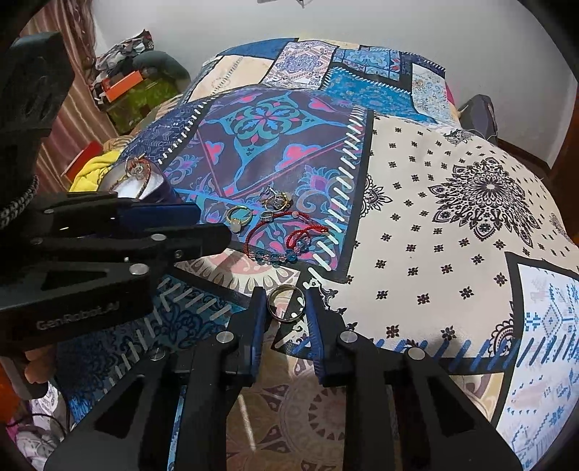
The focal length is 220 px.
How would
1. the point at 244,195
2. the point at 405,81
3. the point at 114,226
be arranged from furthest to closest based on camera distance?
the point at 405,81, the point at 244,195, the point at 114,226

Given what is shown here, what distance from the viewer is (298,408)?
0.086 meters

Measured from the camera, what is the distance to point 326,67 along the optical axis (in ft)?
1.468

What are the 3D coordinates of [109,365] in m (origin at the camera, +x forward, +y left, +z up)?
(0.094, 0.111, -0.080)

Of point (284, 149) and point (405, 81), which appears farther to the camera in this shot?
point (405, 81)

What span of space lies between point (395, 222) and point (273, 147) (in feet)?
0.403

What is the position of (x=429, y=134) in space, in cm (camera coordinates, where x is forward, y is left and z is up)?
(17.1, -14.8, 10.6)

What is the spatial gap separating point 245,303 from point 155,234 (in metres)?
0.063

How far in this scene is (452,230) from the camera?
0.108m

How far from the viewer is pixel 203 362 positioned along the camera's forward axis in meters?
0.063

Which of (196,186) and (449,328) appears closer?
(449,328)

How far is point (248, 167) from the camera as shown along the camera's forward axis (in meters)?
0.190

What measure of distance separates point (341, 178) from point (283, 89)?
0.180 m

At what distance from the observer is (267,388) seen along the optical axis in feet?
0.316

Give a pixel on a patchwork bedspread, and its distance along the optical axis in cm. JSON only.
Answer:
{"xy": [434, 225], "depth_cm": 12.2}

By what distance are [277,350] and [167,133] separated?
0.939ft

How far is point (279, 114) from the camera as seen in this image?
207 mm

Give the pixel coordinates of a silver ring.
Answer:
[287, 303]

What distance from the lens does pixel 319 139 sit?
18.4 cm
